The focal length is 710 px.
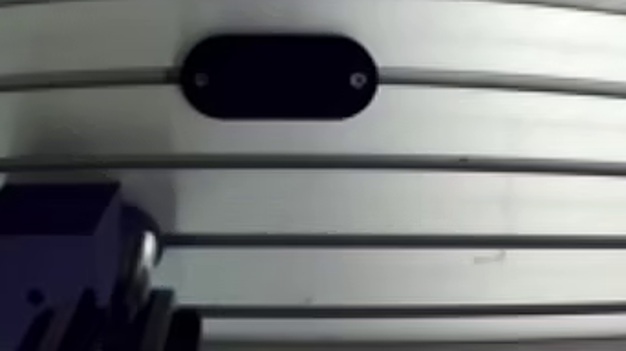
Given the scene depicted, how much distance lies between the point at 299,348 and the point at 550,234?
0.578ft

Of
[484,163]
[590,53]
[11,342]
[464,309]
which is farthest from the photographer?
[464,309]

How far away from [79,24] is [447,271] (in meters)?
0.26

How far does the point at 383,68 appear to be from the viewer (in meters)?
0.38

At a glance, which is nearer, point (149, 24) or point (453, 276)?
point (149, 24)

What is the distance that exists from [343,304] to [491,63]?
17.3 centimetres

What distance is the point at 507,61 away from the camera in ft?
1.25

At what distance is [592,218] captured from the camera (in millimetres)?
419

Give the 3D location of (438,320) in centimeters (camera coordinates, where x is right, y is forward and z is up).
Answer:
(8.2, 44.2, -9.3)

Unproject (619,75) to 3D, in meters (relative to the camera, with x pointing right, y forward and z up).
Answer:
(0.182, 0.386, 0.062)

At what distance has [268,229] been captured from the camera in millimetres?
411

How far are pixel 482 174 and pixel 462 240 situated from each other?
4.5 cm

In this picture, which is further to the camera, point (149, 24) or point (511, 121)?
point (511, 121)

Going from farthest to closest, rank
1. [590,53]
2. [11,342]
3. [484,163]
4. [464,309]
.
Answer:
[464,309] > [484,163] > [590,53] > [11,342]

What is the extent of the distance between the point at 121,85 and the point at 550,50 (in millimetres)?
241

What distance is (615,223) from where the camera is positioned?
0.42 meters

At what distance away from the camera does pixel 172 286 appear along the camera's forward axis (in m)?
0.42

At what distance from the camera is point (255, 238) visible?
1.378ft

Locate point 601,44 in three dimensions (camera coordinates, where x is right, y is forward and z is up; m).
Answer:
(0.168, 0.379, 0.078)

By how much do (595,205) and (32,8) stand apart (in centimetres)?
35.3

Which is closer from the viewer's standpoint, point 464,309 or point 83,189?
point 83,189

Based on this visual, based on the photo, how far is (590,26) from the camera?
0.38m

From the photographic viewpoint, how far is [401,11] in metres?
0.37
